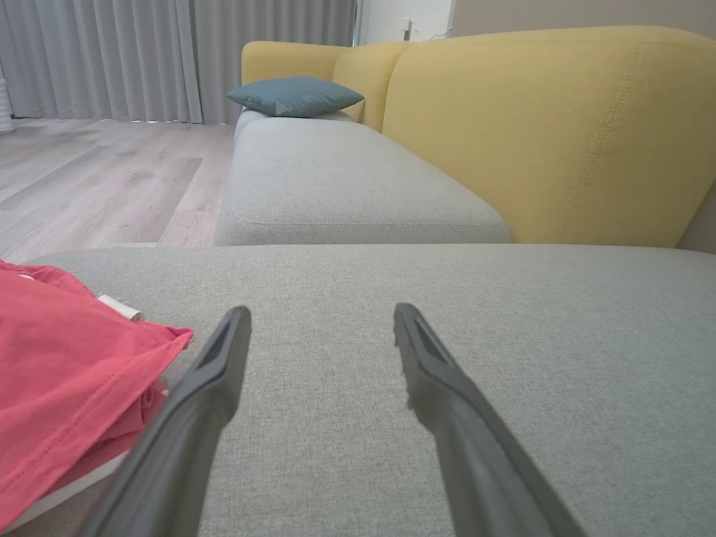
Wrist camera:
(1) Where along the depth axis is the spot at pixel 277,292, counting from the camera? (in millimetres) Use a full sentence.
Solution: The estimated depth of the spot at pixel 277,292 from the camera is 340 mm.
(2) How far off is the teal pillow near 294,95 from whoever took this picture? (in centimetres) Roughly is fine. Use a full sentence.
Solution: From the lens, the teal pillow near 294,95 is about 159 cm away.
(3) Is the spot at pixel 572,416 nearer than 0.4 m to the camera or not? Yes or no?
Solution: yes
